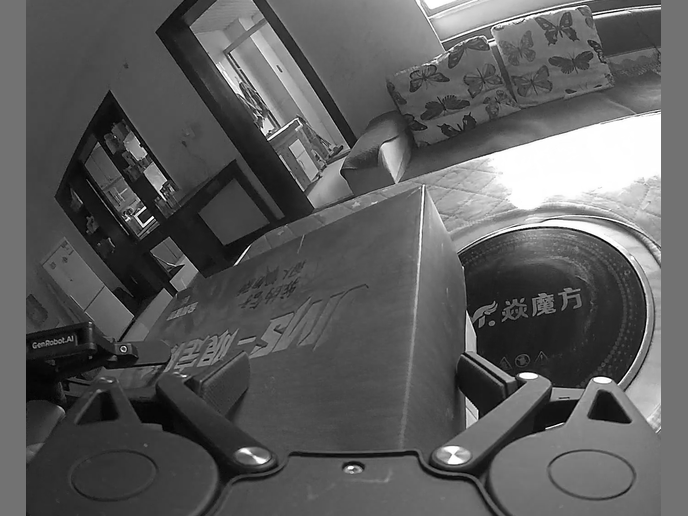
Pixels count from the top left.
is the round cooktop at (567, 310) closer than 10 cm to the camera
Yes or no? No.
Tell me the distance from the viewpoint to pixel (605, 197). 28.8 cm.
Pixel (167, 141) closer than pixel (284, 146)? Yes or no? Yes.
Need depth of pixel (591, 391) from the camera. 6.8 cm.
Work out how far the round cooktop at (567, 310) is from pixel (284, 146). 327.1 cm.
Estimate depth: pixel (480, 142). 135.3 cm.
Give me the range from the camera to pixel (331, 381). 11.1 cm.
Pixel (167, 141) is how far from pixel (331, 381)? 302.3 cm.
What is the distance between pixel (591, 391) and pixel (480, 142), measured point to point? 149.5 cm.
